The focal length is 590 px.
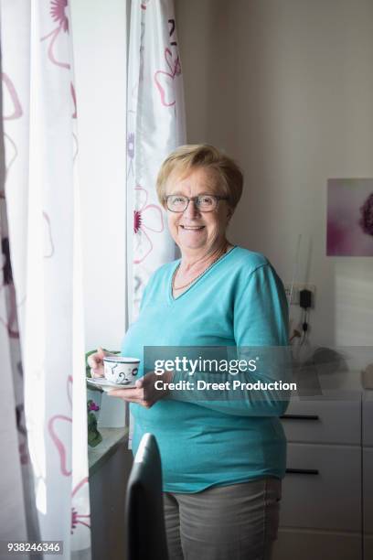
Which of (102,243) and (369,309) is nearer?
(102,243)

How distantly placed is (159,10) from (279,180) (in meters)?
0.89

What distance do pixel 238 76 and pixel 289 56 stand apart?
21cm

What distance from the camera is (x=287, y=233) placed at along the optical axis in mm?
2332

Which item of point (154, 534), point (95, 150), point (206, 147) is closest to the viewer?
point (154, 534)

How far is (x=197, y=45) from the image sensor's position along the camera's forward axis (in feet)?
7.69

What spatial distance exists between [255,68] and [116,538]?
1770mm

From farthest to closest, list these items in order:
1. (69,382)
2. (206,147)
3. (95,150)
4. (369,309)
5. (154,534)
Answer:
(369,309), (95,150), (206,147), (69,382), (154,534)

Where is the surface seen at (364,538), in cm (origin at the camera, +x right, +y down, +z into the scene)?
(60, 87, 199)

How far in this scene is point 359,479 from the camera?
1.99 m

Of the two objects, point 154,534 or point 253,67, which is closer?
point 154,534

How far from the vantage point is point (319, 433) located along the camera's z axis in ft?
6.50

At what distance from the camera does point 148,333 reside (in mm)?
1148

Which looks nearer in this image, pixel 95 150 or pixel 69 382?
pixel 69 382

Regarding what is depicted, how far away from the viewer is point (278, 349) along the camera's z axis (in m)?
1.02

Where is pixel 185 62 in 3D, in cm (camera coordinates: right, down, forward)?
(-1, -86, 235)

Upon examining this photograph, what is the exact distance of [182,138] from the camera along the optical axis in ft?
5.89

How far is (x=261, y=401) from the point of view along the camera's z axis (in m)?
1.02

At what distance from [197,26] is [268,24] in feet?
0.91

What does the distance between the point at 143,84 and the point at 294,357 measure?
118cm

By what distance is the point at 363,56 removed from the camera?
2.28 meters

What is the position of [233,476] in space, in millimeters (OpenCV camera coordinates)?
(83, 347, 1047)

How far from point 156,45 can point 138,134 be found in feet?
0.85
